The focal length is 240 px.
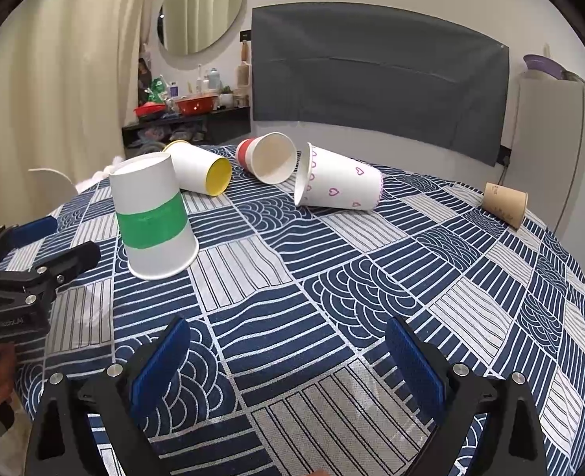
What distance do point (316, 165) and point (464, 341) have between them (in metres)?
0.207

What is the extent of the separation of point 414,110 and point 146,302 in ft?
3.540

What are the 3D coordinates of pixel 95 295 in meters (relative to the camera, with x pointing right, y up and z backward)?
(-0.171, -0.047, -0.153)

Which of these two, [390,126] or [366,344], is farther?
[390,126]

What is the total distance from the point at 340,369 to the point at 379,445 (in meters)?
0.053

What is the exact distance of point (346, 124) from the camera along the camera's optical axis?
0.952 metres

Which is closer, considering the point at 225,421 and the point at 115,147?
the point at 225,421

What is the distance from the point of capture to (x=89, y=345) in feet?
0.374

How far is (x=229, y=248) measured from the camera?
0.217 meters

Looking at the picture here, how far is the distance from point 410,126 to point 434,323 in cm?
97.1

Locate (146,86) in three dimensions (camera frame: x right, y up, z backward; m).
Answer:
(-0.839, 0.906, -1.022)

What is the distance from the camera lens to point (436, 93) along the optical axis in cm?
73.9

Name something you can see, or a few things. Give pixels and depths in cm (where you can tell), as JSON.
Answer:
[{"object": "brown cup", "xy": [506, 202]}, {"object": "red-banded cup", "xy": [268, 157], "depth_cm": 33.7}, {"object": "heart-print cup", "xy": [340, 178], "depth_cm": 24.5}, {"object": "yellow-rimmed cup", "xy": [199, 172], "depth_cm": 28.0}]

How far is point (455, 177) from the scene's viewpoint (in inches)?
34.93

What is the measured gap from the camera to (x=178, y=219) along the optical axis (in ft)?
0.581

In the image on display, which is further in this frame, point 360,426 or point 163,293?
point 163,293

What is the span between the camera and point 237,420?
3.78 inches

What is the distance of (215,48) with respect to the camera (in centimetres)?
90.0
